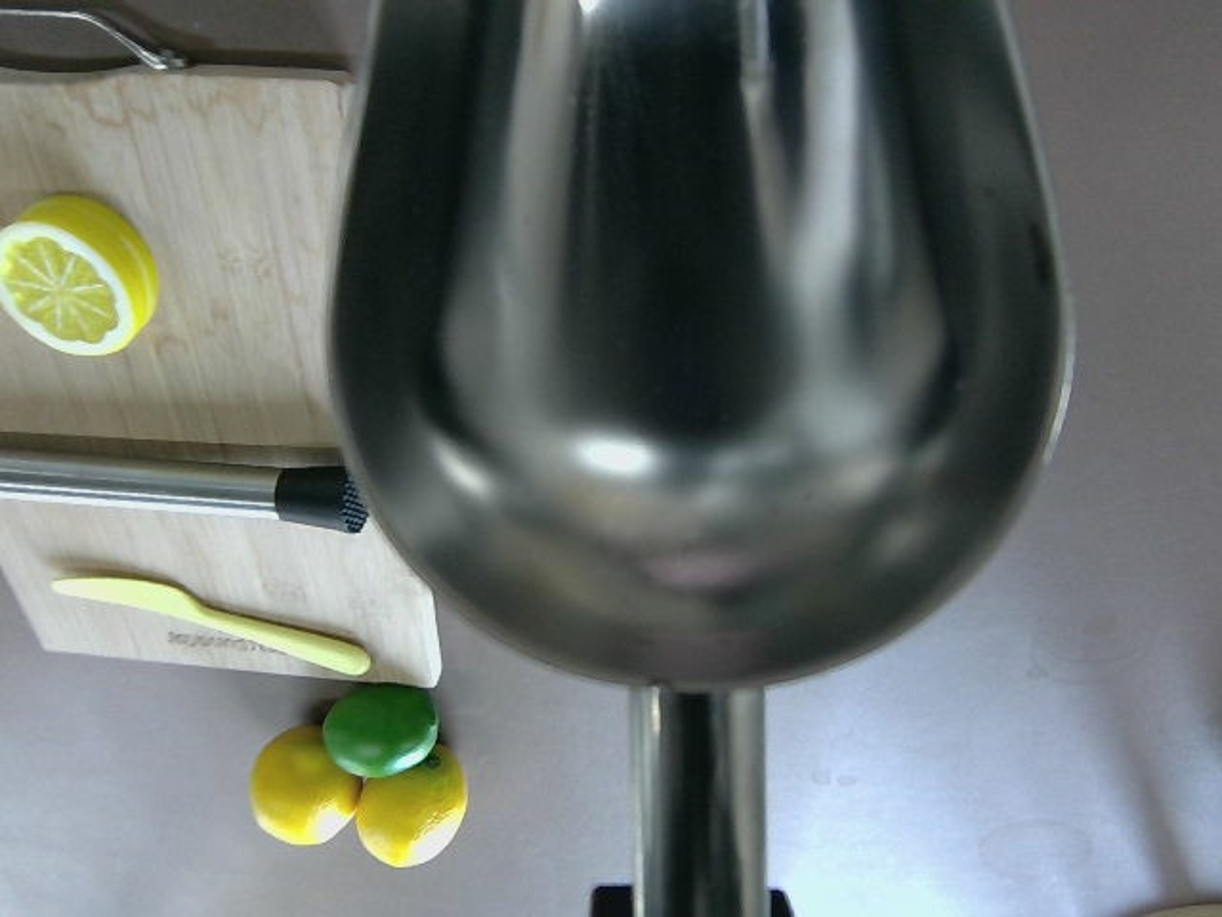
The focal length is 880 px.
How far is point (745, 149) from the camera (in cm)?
12.1
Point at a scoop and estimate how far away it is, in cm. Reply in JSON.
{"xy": [701, 342], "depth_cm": 11.8}
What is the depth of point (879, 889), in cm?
60.4
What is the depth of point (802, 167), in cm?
12.1
